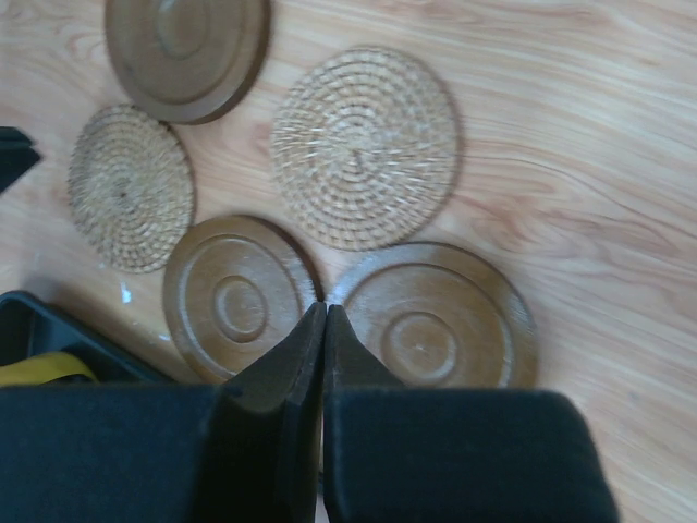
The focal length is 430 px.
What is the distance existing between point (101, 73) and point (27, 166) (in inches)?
3.55

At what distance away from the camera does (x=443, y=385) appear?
21.8cm

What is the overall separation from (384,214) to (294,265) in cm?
6.0

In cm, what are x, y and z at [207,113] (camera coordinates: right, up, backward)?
(-7.7, 8.0, -23.4)

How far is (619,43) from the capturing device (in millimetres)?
169

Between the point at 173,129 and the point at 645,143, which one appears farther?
the point at 173,129

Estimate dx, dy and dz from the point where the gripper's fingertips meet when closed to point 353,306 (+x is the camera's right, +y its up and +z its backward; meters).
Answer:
(0.011, -0.007, -0.082)

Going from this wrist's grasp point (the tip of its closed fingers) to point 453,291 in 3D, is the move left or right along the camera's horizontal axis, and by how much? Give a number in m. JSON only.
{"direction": "right", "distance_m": 0.060}

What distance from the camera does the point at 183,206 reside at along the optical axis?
263mm

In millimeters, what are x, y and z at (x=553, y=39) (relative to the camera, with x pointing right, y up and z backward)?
(88, 92, -177)

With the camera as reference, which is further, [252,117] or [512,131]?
[252,117]

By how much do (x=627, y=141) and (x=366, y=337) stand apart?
0.151m

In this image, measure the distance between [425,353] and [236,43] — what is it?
0.190 m

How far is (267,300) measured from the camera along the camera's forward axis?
0.823 feet

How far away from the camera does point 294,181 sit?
0.230 m

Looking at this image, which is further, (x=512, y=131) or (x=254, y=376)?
(x=512, y=131)

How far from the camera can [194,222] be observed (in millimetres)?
263

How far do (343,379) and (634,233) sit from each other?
159 millimetres

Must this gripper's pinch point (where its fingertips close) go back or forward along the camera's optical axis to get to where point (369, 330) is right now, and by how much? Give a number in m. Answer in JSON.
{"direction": "forward", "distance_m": 0.080}

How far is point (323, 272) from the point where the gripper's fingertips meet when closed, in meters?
0.087

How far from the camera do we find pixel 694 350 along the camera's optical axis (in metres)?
0.176

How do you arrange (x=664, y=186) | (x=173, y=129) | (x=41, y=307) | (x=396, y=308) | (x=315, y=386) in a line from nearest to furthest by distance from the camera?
(x=315, y=386)
(x=664, y=186)
(x=396, y=308)
(x=173, y=129)
(x=41, y=307)

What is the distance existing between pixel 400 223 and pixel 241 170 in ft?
0.325

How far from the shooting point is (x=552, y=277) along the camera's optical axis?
192 millimetres

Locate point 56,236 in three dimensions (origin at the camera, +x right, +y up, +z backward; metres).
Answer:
(-0.215, 0.016, -0.311)

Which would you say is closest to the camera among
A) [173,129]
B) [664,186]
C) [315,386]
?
[315,386]

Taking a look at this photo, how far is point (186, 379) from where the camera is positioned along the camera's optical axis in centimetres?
28.5
